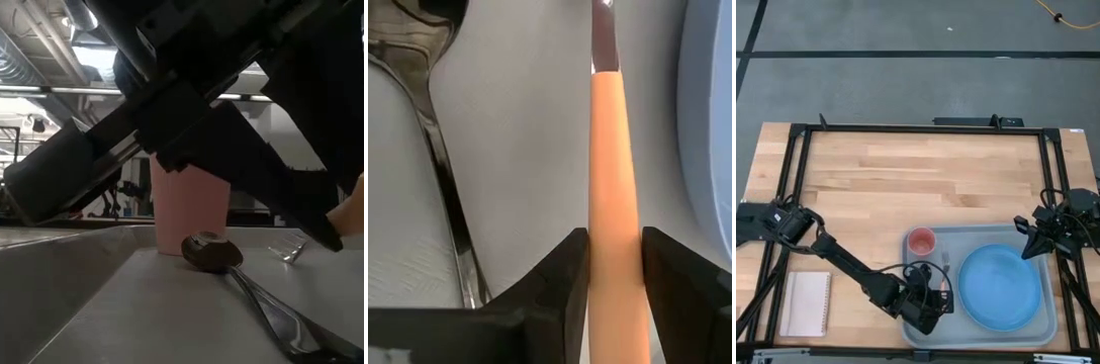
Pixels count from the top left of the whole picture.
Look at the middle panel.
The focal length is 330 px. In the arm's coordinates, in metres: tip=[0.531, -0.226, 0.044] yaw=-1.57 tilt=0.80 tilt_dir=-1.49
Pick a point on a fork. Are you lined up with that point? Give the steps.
Fork: pixel (614, 173)
Spot straight below the gripper: (555, 221)
Error right in the image ≈ -0.006 m (measured in the arm's xy plane; from this camera angle, the point appears right of the landing spot)
Error up in the image ≈ 0.025 m
Image right, in the arm's axes = (cos(yaw), sin(yaw)) = (cos(-1.57), sin(-1.57)) = (0.001, -1.000)
Image up, in the arm's axes = (-sin(yaw), cos(yaw)) = (1.000, 0.001)
Move = error right × image right + error up × image up = -0.006 × (0.001, -1.000) + 0.025 × (1.000, 0.001) = (0.025, 0.006) m
New position = tip + move = (0.531, -0.226) + (0.025, 0.006) = (0.556, -0.220) m
Distance to move = √(0.025² + 0.006²) = 0.026 m
Lined up (within 0.02 m)? 0.026 ≥ 0.02, so no
